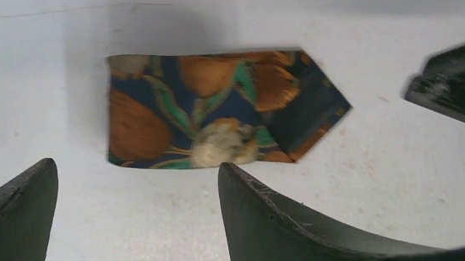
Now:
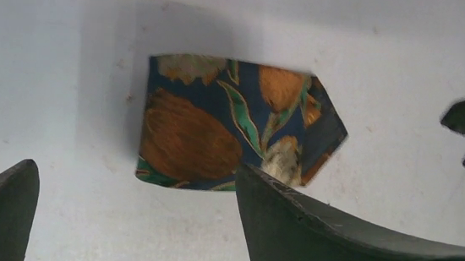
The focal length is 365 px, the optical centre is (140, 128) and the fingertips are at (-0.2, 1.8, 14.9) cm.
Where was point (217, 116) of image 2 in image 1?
[147, 105]
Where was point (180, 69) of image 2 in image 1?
[119, 67]
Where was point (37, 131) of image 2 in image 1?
[38, 124]
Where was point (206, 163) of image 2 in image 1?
[143, 145]
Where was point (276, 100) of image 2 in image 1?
[201, 86]
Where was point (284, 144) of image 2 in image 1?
[219, 125]
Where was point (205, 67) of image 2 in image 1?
[135, 64]
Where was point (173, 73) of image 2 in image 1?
[115, 71]
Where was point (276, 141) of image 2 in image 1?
[208, 123]
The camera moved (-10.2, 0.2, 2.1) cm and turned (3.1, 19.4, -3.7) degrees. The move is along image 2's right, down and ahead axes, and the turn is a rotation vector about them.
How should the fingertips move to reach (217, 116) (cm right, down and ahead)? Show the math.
Match in image 1: (147, 105)
Lens distortion: small
Without the rotation = (147, 105) rotated by (-3.1, -19.4, 3.7) degrees = (20, 121)
Disparity in x = 20 - 217 = -197 px
Pixels from centre = 20 - 140 = -120 px
Depth = (focal length * move right - pixels from centre * move ahead) / disparity = (365 * (-10.2) - (-120) * 2.1) / (-197) = (-3723 - (-252)) / (-197) = -3471 / (-197) = 17.6 cm
Right of the camera = (x - centre x) * depth / focal length = (217 - 140) * 17.6 / 365 = 3.7 cm
Down from the camera = (y - centre y) * depth / focal length = (116 - 128) * 17.6 / 365 = -0.6 cm
Offset = (right, down, depth) - fingertips = (3.7, -0.6, 17.6) - (-0.2, 1.8, 14.9) = (3.9, -2.4, 2.7) cm
Would closing now pinch that exact spot? no
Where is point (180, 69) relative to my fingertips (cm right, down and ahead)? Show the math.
Match in image 1: (119, 67)
Lens distortion: small
Without the rotation = (119, 67) rotated by (-3.1, -19.4, 3.7) degrees = (-8, 78)
Disparity in x = -8 - 180 = -188 px
Pixels from centre = -8 - 140 = -148 px
Depth = (focal length * move right - pixels from centre * move ahead) / disparity = (365 * (-10.2) - (-148) * 2.1) / (-188) = (-3723 - (-310.8)) / (-188) = -3412.2 / (-188) = 18.1 cm
Right of the camera = (x - centre x) * depth / focal length = (180 - 140) * 18.1 / 365 = 2.0 cm
Down from the camera = (y - centre y) * depth / focal length = (69 - 128) * 18.1 / 365 = -2.9 cm
Offset = (right, down, depth) - fingertips = (2.0, -2.9, 18.1) - (-0.2, 1.8, 14.9) = (2.2, -4.7, 3.2) cm
Would closing now pinch that exact spot? no
